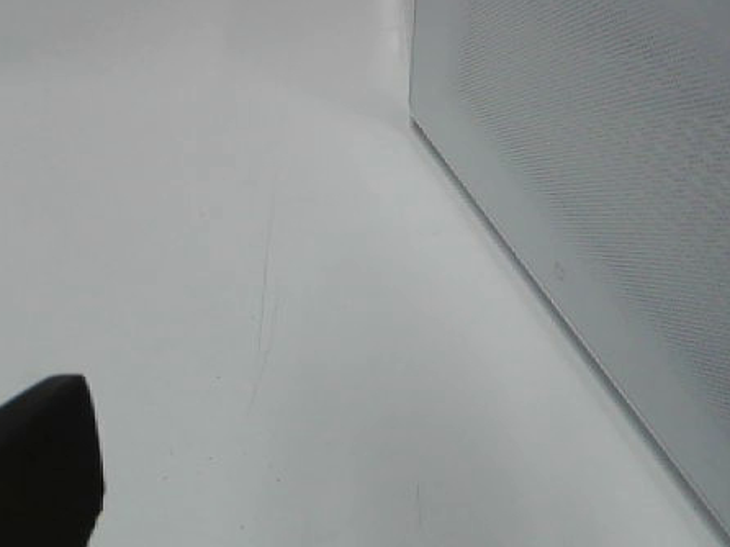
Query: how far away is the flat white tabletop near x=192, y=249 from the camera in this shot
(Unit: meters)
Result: Roughly 0.480 m.
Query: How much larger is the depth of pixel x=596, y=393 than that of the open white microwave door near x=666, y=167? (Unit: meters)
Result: Roughly 0.111 m.
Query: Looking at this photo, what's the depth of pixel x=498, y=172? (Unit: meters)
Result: Roughly 0.449 m.
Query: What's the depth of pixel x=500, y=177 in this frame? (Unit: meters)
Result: Roughly 0.448 m.
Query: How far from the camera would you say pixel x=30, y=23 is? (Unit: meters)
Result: Roughly 0.610 m.
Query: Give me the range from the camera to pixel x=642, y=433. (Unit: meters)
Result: Roughly 0.407 m.
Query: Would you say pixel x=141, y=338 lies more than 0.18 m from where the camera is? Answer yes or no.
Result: Yes.
